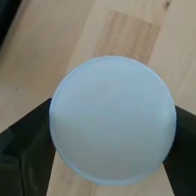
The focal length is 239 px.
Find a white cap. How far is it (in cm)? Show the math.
Position in the image: (113, 119)
Endpoints: (112, 56), (112, 185)
Apparent span = 185 - 56 = 129 px
Physical span ≈ 4.4 cm
Distance from the camera = focal length · physical span / apparent span = 239 · 4.4 / 129 = 8.2 cm
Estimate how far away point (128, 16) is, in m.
0.156
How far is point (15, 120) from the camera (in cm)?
15.3
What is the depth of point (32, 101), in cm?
15.4
